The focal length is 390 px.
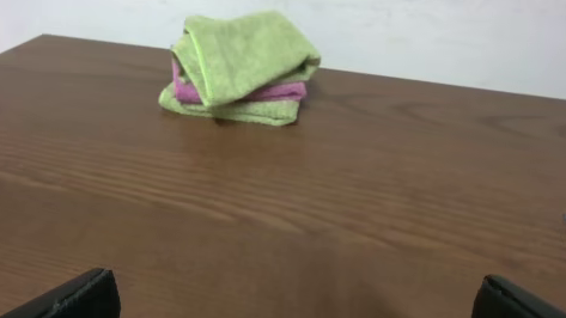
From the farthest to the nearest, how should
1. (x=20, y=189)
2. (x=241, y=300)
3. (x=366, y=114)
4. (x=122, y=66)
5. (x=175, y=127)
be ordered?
(x=122, y=66), (x=366, y=114), (x=175, y=127), (x=20, y=189), (x=241, y=300)

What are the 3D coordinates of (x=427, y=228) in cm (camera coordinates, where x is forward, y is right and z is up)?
(34.2, 12.9, -6.2)

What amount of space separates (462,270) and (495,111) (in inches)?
12.33

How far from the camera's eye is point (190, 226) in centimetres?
33.5

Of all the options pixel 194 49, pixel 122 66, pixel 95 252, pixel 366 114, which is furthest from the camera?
pixel 122 66

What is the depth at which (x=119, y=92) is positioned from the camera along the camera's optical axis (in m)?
0.529

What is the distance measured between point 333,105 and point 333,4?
0.604ft

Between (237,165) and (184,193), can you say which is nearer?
(184,193)

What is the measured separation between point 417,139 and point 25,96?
1.644 feet

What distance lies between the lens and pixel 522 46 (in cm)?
56.9

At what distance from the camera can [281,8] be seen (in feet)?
2.015

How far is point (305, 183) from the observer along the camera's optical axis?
15.23 inches

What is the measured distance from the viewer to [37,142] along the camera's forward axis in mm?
425

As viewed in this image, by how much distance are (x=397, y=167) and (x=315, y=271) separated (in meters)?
0.169

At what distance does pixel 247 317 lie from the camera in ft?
0.878

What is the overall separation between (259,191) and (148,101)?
9.07 inches

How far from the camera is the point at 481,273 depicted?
30.5cm

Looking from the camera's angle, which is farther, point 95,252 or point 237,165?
point 237,165

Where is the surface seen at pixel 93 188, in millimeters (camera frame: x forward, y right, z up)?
(369, -177, -27)

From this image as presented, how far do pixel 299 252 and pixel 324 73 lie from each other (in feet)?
1.189

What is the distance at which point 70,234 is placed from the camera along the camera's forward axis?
321 mm

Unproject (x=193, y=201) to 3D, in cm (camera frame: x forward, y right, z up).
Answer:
(36.0, -8.2, -3.9)

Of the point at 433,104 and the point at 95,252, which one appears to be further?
the point at 433,104
